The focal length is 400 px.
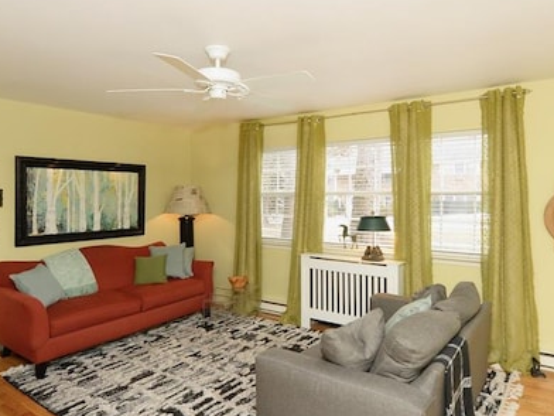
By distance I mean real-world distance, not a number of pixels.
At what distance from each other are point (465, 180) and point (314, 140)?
1.73 metres

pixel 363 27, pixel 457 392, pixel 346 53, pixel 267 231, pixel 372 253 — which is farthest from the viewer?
pixel 267 231

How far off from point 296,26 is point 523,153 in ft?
7.73

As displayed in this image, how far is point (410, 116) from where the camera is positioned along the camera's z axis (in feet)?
13.0

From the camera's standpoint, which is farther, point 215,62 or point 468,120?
point 468,120

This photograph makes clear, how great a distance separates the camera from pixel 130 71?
3286 millimetres

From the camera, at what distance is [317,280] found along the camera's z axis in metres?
4.50

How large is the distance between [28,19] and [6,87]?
1.74 m

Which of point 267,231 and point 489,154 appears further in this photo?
point 267,231

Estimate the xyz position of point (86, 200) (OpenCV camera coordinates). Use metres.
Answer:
(-2.27, -0.08, 4.89)

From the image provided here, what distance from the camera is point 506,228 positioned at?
3447 mm

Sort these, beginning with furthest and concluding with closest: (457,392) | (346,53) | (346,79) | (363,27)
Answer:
(346,79)
(346,53)
(363,27)
(457,392)

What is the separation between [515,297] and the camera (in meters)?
3.38

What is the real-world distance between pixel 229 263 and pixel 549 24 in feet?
14.4

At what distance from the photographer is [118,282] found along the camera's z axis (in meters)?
4.65

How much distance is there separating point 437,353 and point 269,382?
0.90 meters

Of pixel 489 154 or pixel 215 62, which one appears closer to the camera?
pixel 215 62

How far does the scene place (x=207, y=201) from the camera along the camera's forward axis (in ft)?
19.2

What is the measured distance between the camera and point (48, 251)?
456 cm

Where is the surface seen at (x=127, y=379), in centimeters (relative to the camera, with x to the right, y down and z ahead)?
(-123, 143, 332)

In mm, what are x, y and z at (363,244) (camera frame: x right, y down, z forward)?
(1009, 421, 4512)

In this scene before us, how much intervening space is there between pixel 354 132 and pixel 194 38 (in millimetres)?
2363

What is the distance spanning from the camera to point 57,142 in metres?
4.65
